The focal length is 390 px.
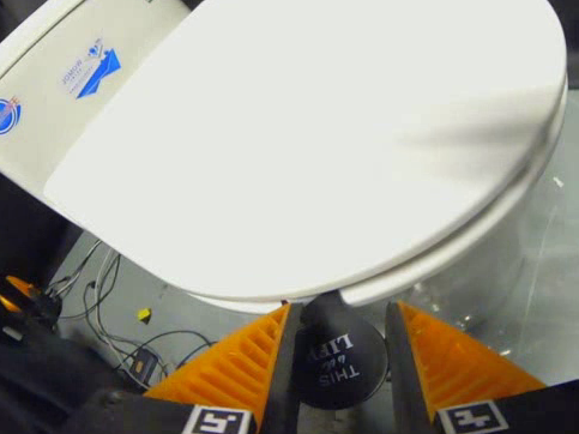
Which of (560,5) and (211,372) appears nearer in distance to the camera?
(211,372)

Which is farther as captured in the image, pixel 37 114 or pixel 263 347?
pixel 37 114

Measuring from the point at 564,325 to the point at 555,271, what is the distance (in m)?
0.074

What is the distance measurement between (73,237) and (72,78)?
87.5 cm

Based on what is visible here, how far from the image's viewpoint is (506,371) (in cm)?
8.8

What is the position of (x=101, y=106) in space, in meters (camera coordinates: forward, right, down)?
(0.425, -0.235, -0.142)

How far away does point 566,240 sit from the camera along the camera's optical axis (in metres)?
0.376

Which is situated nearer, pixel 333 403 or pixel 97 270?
pixel 333 403

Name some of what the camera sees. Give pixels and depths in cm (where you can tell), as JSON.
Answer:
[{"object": "white ceramic cistern", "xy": [47, 61], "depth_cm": 36.2}, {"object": "white oval plastic toilet lid", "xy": [335, 121]}, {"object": "small dark round knob", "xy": [335, 360], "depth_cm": 14.0}]

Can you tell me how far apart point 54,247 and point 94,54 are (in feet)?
3.432

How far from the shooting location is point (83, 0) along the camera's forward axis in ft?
1.197

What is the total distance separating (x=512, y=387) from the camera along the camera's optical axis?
0.080 meters

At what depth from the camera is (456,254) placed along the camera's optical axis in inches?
5.72

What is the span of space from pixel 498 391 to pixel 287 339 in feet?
0.218

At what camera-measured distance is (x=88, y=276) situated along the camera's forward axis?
94.3 centimetres

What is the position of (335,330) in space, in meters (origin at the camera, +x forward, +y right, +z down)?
(0.145, 0.016, 0.050)

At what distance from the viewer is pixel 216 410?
0.078 m

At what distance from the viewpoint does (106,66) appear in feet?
1.361
